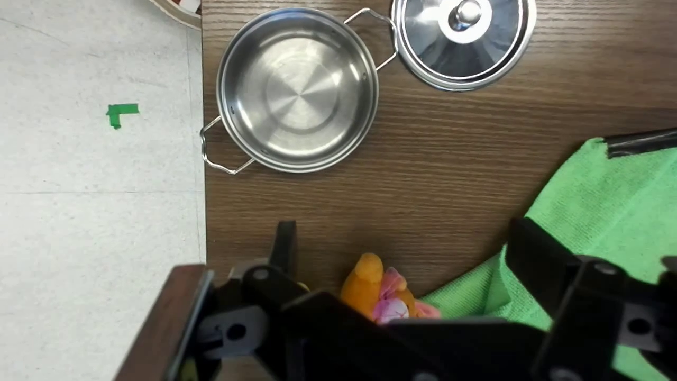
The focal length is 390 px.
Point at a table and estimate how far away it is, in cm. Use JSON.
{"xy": [433, 170], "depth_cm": 28.9}
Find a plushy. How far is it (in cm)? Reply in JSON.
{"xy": [366, 290], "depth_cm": 26.8}
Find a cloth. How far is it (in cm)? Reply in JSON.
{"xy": [624, 212], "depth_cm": 28.7}
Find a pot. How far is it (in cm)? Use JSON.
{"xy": [299, 95], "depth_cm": 27.2}
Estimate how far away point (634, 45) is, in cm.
27.6
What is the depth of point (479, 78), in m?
0.275
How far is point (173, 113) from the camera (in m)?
0.998
